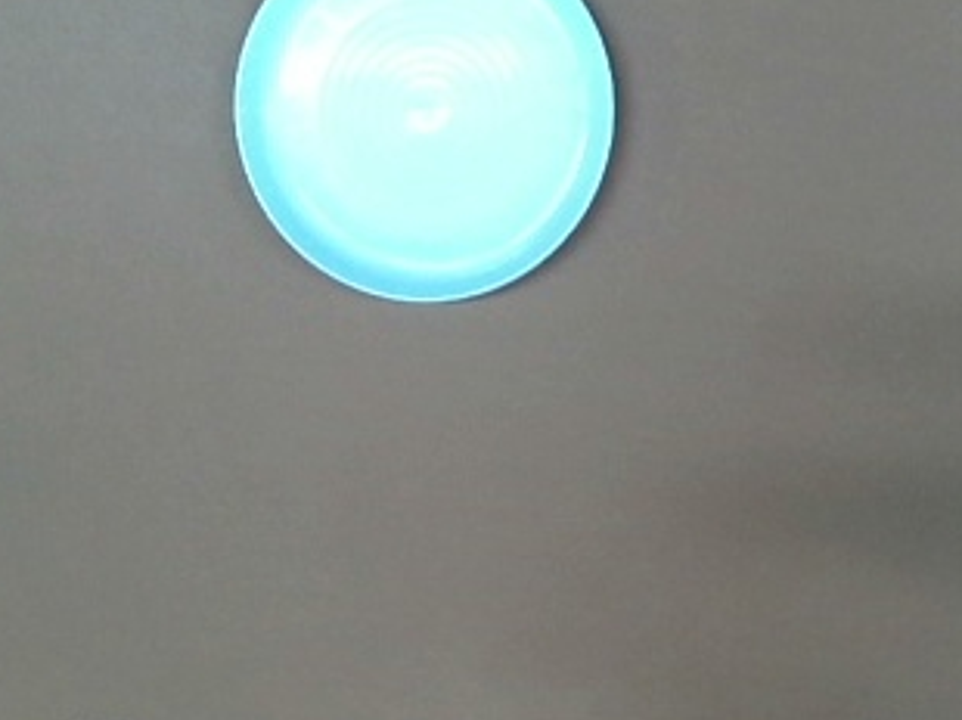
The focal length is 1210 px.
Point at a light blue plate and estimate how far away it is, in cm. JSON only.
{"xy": [423, 85], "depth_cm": 59.0}
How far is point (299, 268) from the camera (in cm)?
61.5
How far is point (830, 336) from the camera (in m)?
0.605
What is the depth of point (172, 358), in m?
0.627
